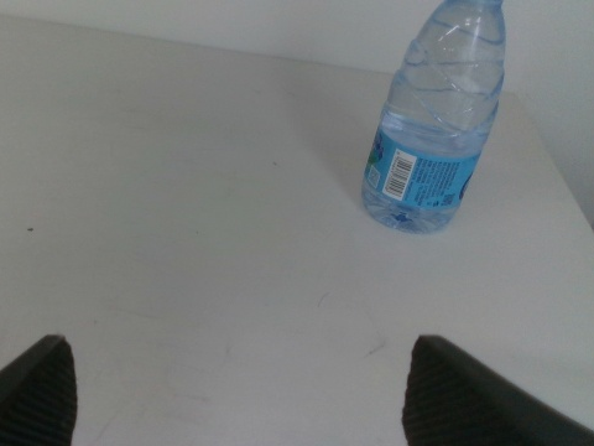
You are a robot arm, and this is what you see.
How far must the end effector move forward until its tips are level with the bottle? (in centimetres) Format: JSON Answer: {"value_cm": 22.4}
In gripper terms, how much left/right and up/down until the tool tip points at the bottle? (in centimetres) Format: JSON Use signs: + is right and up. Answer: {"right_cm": 12.2, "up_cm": 2.3}
